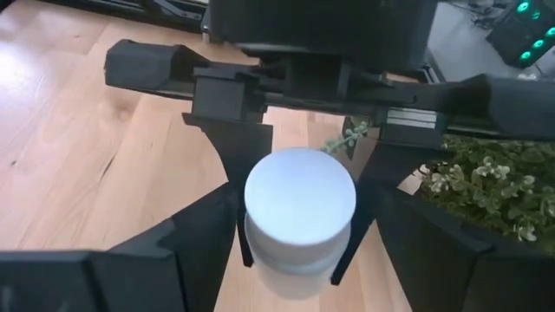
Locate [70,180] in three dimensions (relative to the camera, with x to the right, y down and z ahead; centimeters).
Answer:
(-21.7, 2.6, 29.3)

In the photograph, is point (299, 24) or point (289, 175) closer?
point (299, 24)

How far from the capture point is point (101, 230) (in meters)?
0.273

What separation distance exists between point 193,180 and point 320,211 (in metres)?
0.259

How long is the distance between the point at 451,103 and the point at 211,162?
0.912 feet

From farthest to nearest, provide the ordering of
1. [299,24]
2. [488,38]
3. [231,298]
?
[488,38]
[231,298]
[299,24]

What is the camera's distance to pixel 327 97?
112 millimetres

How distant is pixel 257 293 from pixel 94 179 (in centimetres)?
20.9

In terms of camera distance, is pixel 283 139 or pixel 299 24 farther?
pixel 283 139

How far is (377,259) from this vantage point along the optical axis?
319 millimetres

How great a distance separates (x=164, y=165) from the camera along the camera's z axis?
0.329 metres

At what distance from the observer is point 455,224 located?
0.072m

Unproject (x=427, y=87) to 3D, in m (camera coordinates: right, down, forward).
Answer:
(0.063, -0.029, 0.119)

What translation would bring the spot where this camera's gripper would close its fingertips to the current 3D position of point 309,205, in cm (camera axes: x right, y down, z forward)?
(0.0, -0.2, -1.7)

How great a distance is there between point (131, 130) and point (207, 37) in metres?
0.218

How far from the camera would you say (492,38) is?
2.679m

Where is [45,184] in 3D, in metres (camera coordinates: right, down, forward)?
(-0.237, 0.029, 0.286)

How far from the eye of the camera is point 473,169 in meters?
0.201

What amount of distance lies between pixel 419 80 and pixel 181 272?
0.590 meters

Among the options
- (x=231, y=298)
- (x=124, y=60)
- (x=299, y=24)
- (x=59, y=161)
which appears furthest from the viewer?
(x=59, y=161)

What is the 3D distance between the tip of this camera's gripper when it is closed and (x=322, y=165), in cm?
1.8

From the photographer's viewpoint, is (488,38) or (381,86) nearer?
(381,86)

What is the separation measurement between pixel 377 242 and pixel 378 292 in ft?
0.183

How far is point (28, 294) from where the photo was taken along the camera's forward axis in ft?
0.115

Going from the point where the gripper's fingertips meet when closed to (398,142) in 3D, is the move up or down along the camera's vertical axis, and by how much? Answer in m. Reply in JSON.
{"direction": "up", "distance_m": 0.024}

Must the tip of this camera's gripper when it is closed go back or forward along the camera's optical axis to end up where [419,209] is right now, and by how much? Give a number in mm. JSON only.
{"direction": "back", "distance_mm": 28}

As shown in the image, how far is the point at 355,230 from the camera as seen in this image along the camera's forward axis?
0.419ft
